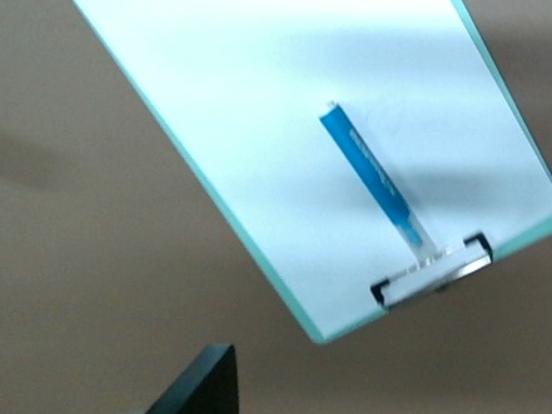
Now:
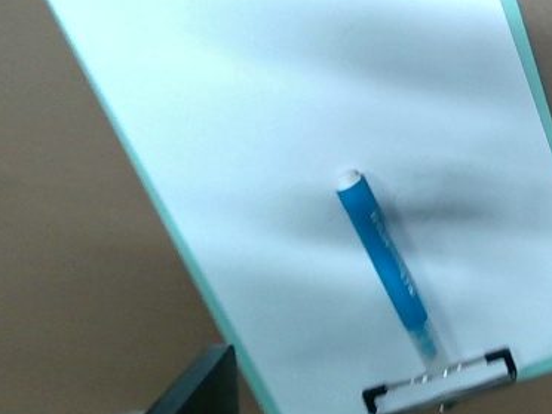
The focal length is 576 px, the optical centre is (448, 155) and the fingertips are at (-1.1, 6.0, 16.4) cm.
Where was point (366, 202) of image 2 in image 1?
[344, 124]
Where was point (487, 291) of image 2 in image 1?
[455, 184]
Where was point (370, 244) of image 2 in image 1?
[352, 157]
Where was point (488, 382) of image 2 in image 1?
[470, 262]
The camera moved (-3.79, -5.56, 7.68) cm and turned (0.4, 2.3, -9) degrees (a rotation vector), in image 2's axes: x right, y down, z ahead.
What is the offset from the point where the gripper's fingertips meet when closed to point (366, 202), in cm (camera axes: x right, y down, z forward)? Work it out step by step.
In image 1: (344, 124)
Lens distortion: small
Corrected for the turn = (344, 124) rotated by (-0.4, -2.3, 9) degrees = (326, 110)
Parallax in y = 110 - 202 = -92 px
Pixels from centre = 110 - 155 = -45 px
Depth = (focal length × move down - pixels from centre × move ahead) / parallax = (576 × (-5.56) - (-45) × 7.68) / (-92) = (-3202.56 - (-345.6)) / (-92) = -2856.96 / (-92) = 31.1 cm
Right of the camera = (x - centre x) × depth / focal length = (366 - 448) × 31.1 / 576 = -4.4 cm
Down from the camera = (y - centre y) × depth / focal length = (202 - 155) × 31.1 / 576 = 2.5 cm
Offset = (right, down, depth) - fingertips = (-4.4, 2.5, 31.1) - (-1.1, 6.0, 16.4) = (-3.3, -3.5, 14.7) cm
Would closing now pinch that exact spot? no
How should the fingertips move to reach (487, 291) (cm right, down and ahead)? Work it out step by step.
In image 1: (455, 184)
Lens distortion: small
Corrected for the turn = (455, 184) rotated by (-0.4, -2.3, 9) degrees = (427, 187)
Parallax in y = 187 - 291 = -104 px
Pixels from centre = 187 - 155 = 32 px
Depth = (focal length × move down - pixels from centre × move ahead) / parallax = (576 × (-5.56) - 32 × 7.68) / (-104) = (-3202.56 - 245.76) / (-104) = -3448.32 / (-104) = 33.2 cm
Right of the camera = (x - centre x) × depth / focal length = (487 - 448) × 33.2 / 576 = 2.2 cm
Down from the camera = (y - centre y) × depth / focal length = (291 - 155) × 33.2 / 576 = 7.8 cm
Offset = (right, down, depth) - fingertips = (2.2, 7.8, 33.2) - (-1.1, 6.0, 16.4) = (3.3, 1.8, 16.8) cm
Would closing now pinch that exact spot? no
